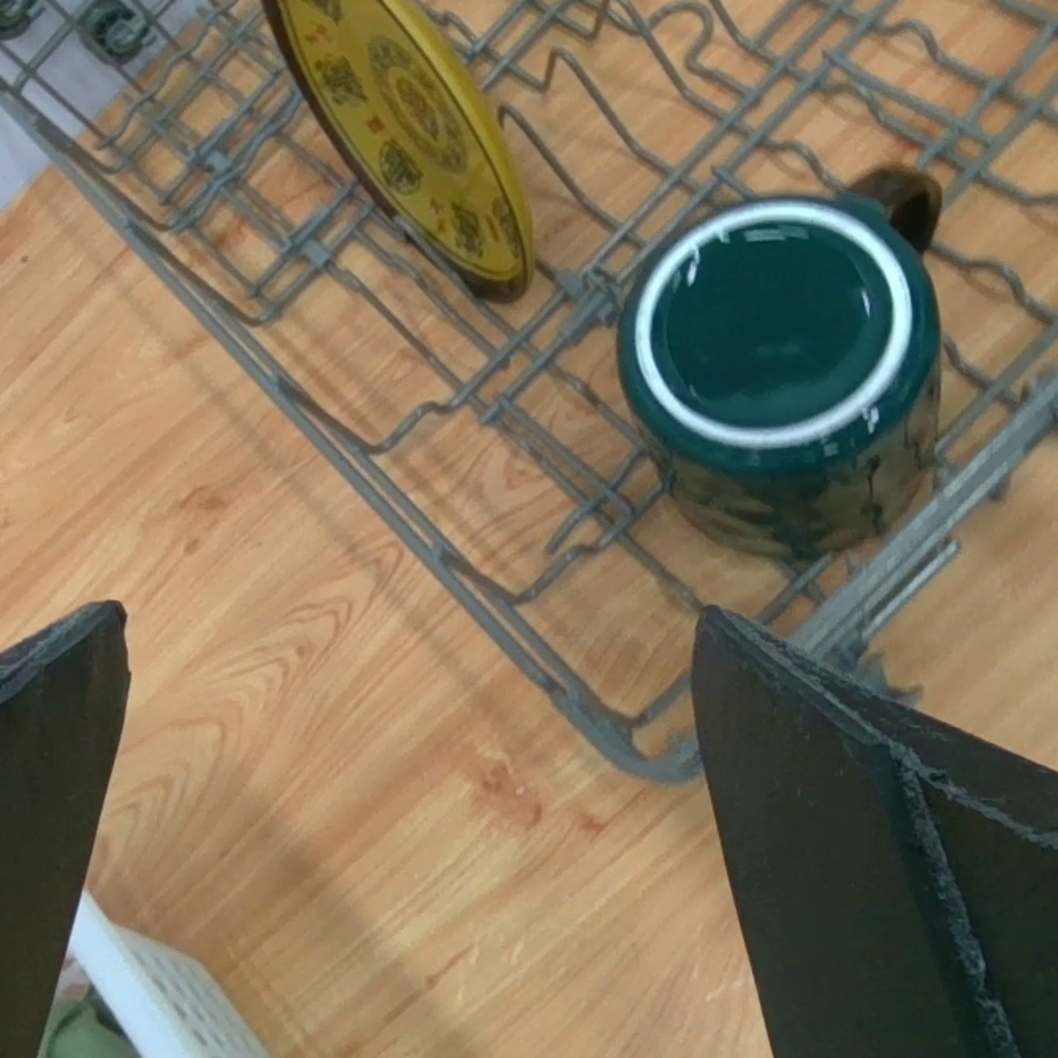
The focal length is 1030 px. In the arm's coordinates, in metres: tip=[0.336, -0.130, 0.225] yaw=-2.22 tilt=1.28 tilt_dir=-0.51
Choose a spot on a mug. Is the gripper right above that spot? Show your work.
Mug: at (783, 314)
Spot straight below the gripper: (626, 752)
Offset right in the picture ~ 0.050 m
Offset up in the picture ~ 0.109 m
Picture right, in the arm's axes = (cos(yaw), sin(yaw)) = (cos(-2.22), sin(-2.22)) = (-0.605, -0.797)
Picture up, in the arm's axes = (-sin(yaw), cos(yaw)) = (0.797, -0.605)
Move = offset right * picture right + offset up * picture up = 0.050 * (-0.605, -0.797) + 0.109 * (0.797, -0.605) = (0.057, -0.106) m
Target = tip + move = (0.336, -0.130) + (0.057, -0.106) = (0.393, -0.236) m
Distance to move = sqrt(0.057**2 + (-0.106)**2) = 0.120 m
Lined up (within 0.02 m)? 0.120 >= 0.02, so no
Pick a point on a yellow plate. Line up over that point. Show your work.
Yellow plate: at (395, 100)
Spot straight below the gripper: (626, 752)
Offset right in the picture ~ -0.066 m
Offset up in the picture ~ 0.227 m
Picture right, in the arm's axes = (cos(yaw), sin(yaw)) = (cos(-2.22), sin(-2.22)) = (-0.605, -0.797)
Picture up, in the arm's axes = (-sin(yaw), cos(yaw)) = (0.797, -0.605)
Move = offset right * picture right + offset up * picture up = -0.066 * (-0.605, -0.797) + 0.227 * (0.797, -0.605) = (0.221, -0.085) m
Target = tip + move = (0.336, -0.130) + (0.221, -0.085) = (0.557, -0.215) m
Distance to move = sqrt(0.221**2 + (-0.085)**2) = 0.237 m
Lined up before the move (within 0.02 m)? 0.237 >= 0.02, so no
